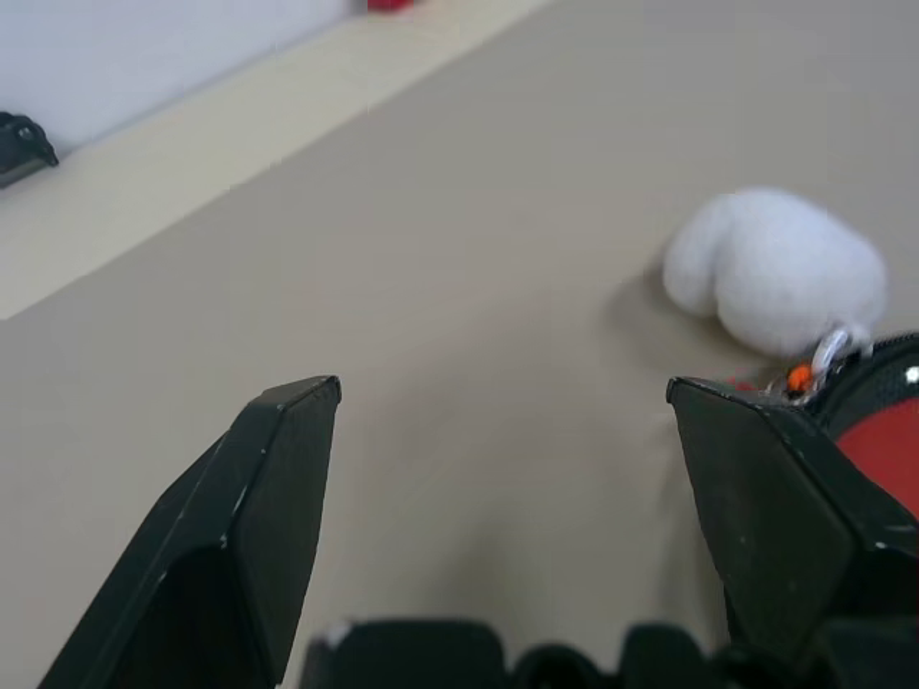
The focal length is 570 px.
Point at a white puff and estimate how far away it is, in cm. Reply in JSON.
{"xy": [764, 259], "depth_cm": 16.6}
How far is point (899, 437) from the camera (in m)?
0.15
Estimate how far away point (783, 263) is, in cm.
16.4
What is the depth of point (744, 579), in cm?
7.5
